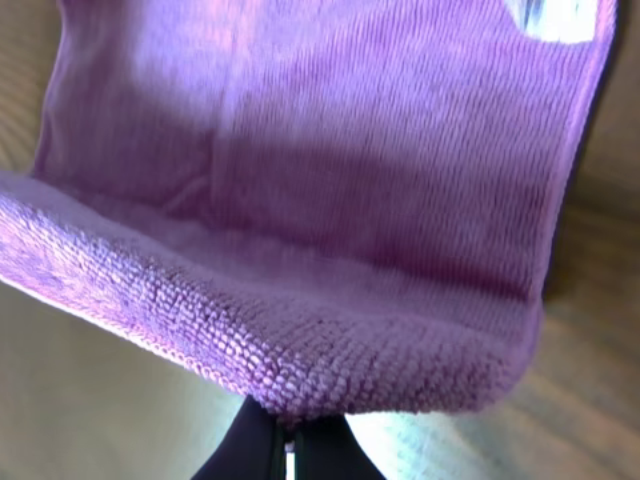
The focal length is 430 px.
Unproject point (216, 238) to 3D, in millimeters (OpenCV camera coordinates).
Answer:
(-48, -1, 199)

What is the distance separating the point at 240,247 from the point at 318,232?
0.04 meters

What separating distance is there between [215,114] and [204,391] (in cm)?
13.5

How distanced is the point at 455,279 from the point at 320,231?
5.6 cm

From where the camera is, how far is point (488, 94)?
0.501ft

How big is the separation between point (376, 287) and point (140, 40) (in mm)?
193

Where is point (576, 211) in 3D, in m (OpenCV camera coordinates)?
(0.081, -0.009, 0.142)

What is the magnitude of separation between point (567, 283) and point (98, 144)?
0.25 m

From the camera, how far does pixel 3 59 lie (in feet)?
1.02

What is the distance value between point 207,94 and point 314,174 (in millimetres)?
76

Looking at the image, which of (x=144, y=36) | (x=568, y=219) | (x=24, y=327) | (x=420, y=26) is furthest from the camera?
(x=24, y=327)

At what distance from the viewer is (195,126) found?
21.4cm

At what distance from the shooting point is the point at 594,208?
140 mm

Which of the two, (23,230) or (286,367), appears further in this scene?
(23,230)

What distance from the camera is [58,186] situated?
262 millimetres

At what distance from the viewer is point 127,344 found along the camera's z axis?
23.0 cm

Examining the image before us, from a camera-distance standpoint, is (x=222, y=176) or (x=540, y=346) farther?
(x=222, y=176)

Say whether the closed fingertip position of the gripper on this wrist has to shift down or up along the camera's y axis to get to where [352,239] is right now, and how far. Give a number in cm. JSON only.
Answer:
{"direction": "up", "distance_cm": 3.5}

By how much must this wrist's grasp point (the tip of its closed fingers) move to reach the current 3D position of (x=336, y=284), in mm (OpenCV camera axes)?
(14, -17, 72)

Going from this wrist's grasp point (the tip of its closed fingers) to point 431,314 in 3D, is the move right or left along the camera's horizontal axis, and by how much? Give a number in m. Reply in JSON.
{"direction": "right", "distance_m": 0.045}

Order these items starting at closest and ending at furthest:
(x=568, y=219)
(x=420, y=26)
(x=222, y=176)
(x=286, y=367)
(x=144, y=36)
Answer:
1. (x=286, y=367)
2. (x=568, y=219)
3. (x=420, y=26)
4. (x=222, y=176)
5. (x=144, y=36)

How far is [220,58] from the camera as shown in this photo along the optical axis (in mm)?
209

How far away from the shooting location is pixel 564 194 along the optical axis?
0.468ft

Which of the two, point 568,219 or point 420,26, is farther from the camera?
point 420,26

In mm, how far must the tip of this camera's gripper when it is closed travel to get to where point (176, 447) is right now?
148

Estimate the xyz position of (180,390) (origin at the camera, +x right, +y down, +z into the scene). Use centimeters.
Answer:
(-6.9, 7.5, 21.0)

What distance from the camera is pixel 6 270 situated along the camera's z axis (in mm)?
176
